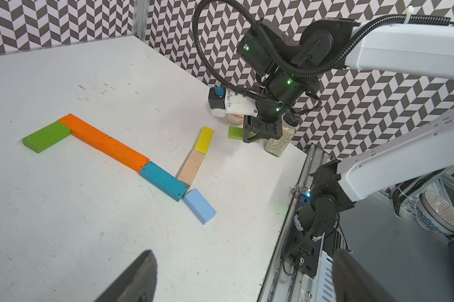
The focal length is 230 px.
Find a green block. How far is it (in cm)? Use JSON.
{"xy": [43, 138], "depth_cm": 39.1}
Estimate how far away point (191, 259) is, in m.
0.359
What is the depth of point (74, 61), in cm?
58.4
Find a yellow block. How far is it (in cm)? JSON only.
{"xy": [202, 145], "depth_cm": 53.5}
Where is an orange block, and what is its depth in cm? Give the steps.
Location: (114, 148)
Opposite edges: (103, 142), (144, 165)
Size in pixels = sqrt((144 - 103)^2 + (165 - 142)^2) = 47 px
Real size ≈ 8.8 cm
Depth = focal length * real size / size in pixels = 230 * 8.8 / 47 = 43.1 cm
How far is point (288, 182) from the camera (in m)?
0.571
